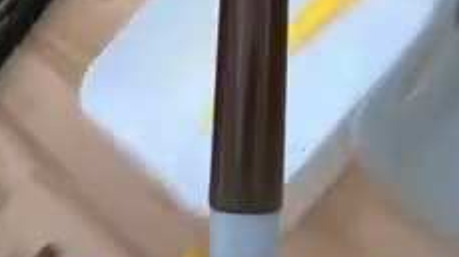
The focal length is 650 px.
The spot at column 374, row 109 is 0.069 m above the table.
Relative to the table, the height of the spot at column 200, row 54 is 0.018 m.
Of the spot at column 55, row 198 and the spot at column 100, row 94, the spot at column 100, row 94 is higher.
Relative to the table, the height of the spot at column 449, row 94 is 0.016 m.
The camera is 0.360 m above the table.
